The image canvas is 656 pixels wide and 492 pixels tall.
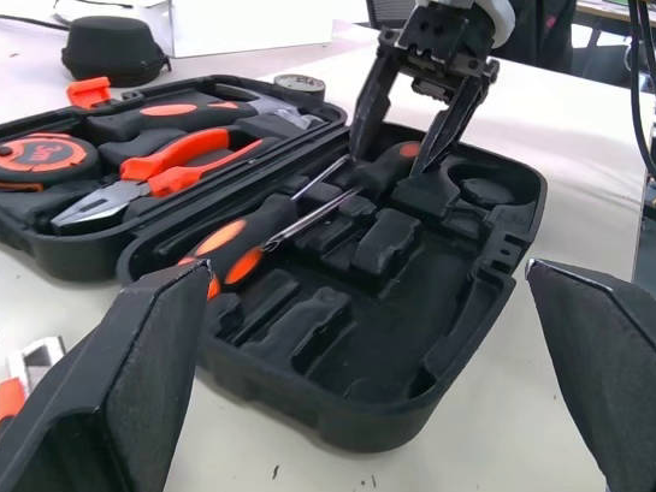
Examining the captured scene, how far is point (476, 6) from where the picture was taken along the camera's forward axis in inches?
10.32

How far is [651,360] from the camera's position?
6.4cm

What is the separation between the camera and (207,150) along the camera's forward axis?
12.03 inches

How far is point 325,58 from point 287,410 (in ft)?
1.816

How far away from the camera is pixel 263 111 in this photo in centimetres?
36.4

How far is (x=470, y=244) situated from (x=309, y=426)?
14.4 centimetres

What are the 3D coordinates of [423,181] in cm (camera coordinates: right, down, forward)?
(5.7, -3.9, 28.6)

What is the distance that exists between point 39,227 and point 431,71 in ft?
0.754

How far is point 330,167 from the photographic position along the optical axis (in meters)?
0.293

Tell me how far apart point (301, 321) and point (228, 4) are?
52.2 centimetres

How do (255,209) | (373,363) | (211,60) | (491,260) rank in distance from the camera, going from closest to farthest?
(373,363)
(491,260)
(255,209)
(211,60)

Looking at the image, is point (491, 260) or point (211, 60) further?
point (211, 60)

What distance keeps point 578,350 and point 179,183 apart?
21.5 cm

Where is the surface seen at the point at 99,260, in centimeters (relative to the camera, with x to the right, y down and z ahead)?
(-9.9, 0.6, 20.6)

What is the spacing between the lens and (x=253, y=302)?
0.197 metres

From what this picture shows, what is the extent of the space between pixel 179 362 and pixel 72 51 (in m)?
0.463

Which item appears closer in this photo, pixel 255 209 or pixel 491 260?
pixel 491 260

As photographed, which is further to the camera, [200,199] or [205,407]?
[200,199]

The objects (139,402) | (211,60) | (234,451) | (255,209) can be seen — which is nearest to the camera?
(139,402)

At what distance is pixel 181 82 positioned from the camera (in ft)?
1.254

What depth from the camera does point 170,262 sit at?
20.7cm

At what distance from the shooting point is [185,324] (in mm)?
88

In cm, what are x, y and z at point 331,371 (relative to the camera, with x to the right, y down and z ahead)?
(0.1, 4.6, 17.5)
